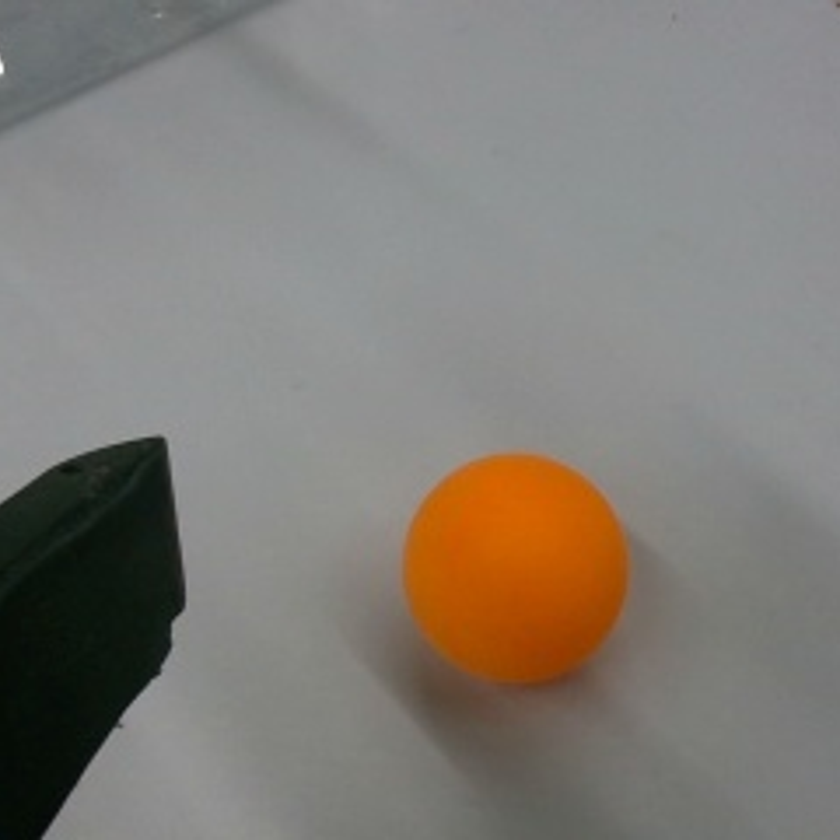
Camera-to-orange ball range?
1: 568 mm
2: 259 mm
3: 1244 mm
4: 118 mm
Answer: 4: 118 mm
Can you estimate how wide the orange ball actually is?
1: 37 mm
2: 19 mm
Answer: 1: 37 mm
